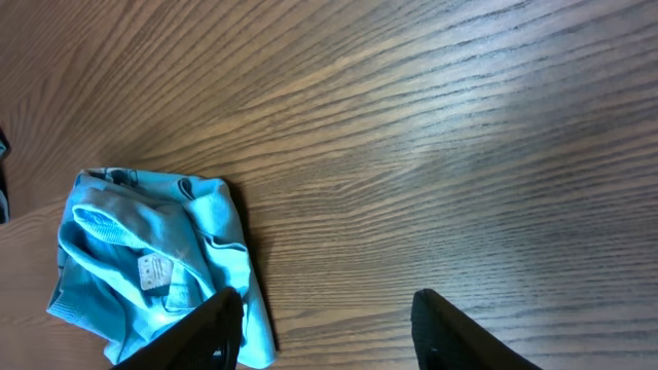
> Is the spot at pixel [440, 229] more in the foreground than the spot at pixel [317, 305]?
Yes
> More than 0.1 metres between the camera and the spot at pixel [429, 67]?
Yes
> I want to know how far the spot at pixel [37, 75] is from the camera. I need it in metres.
0.365
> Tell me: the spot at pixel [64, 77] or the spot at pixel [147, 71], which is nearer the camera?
spot at pixel [147, 71]
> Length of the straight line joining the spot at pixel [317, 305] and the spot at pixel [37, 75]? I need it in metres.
0.393
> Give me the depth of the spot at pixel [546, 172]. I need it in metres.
0.163
